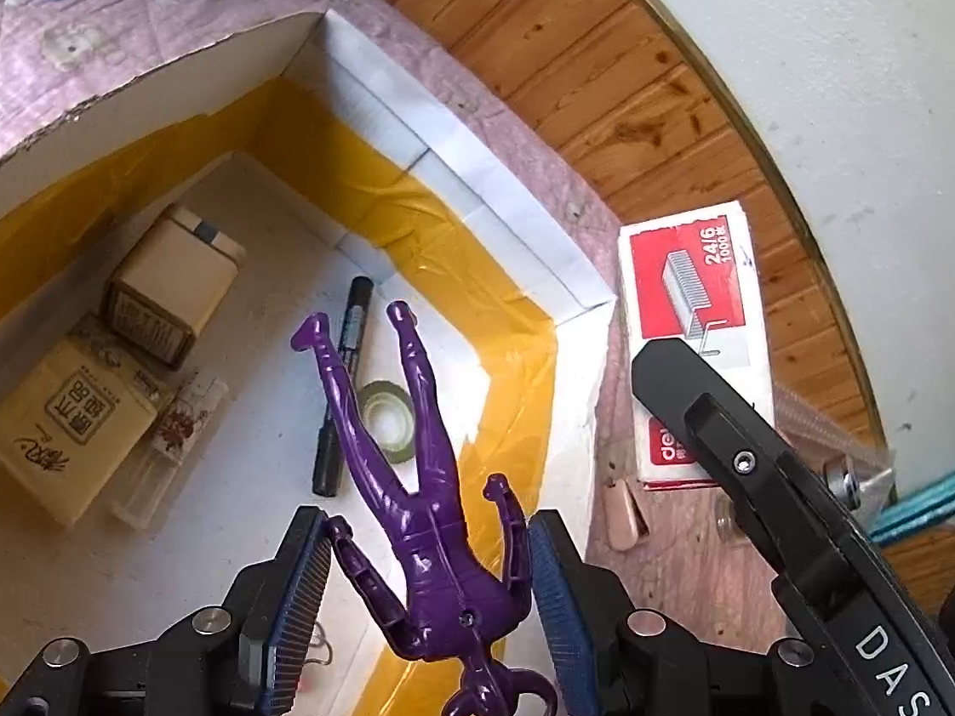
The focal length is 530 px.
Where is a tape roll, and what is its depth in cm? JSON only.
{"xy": [386, 406], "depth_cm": 29.6}
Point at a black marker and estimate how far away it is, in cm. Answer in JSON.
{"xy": [363, 283], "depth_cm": 30.9}
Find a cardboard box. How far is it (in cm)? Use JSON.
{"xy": [178, 272], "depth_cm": 19.8}
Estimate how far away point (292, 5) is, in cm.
38.2
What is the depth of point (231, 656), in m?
0.072
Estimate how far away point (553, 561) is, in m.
0.098
